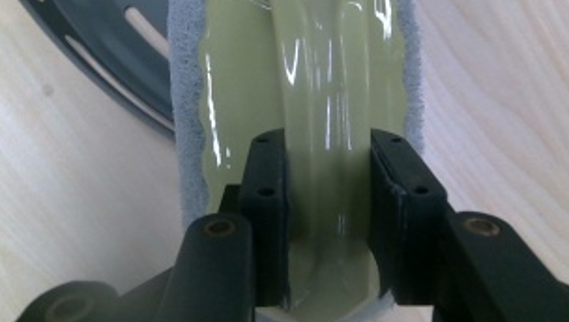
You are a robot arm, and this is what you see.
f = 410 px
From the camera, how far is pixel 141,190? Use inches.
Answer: 9 in
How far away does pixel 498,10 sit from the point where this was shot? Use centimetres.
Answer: 23 cm
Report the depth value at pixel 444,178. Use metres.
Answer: 0.25 m
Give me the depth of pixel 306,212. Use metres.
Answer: 0.09 m
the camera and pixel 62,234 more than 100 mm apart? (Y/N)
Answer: Y
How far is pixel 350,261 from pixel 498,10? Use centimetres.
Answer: 20 cm
